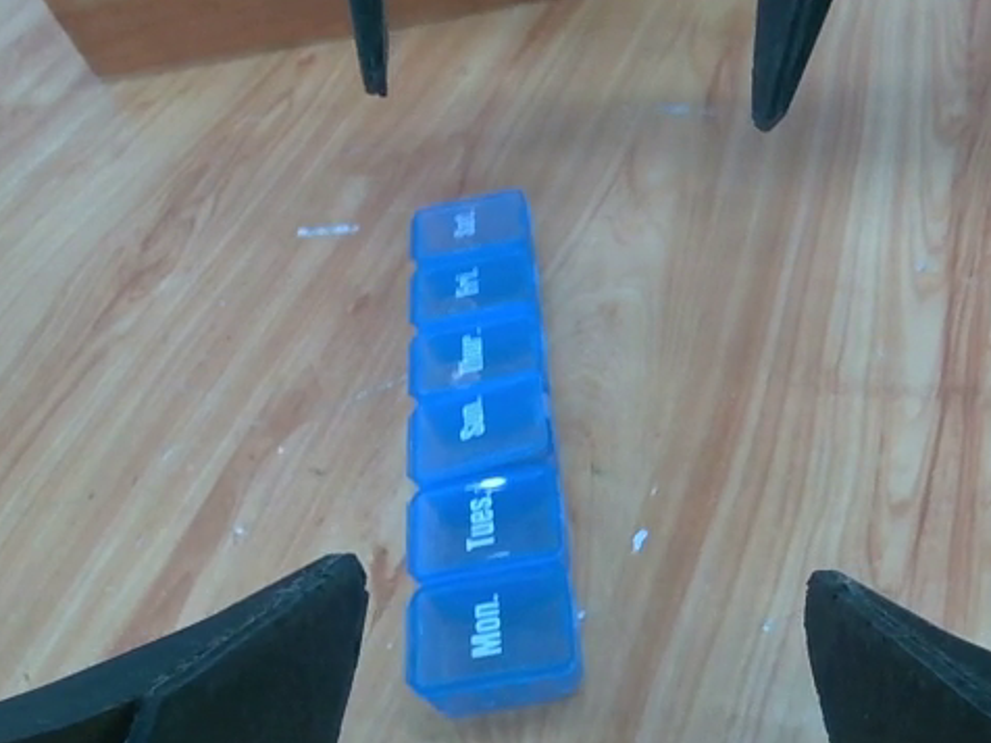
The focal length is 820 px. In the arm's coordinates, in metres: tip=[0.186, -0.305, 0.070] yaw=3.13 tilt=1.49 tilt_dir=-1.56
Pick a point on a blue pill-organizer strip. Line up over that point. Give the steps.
Blue pill-organizer strip: pixel (492, 619)
Where the gripper would land: (622, 690)
Offset right in the picture: about -0.026 m
Offset up in the picture: about 0.010 m
Picture right, in the arm's axes = (cos(yaw), sin(yaw)) = (cos(3.13), sin(3.13)) = (-1.000, 0.012)
Picture up, in the arm's axes = (-sin(yaw), cos(yaw)) = (-0.012, -1.000)
Move = offset right * picture right + offset up * picture up = -0.026 * (-1.000, 0.012) + 0.010 * (-0.012, -1.000) = (0.026, -0.010) m
Goal = tip + move = (0.186, -0.305) + (0.026, -0.010) = (0.212, -0.315) m
Distance to move = sqrt(0.026^2 + (-0.010)^2) = 0.028 m
Lined up before moving (within 0.02 m)? 0.028 >= 0.02, so no
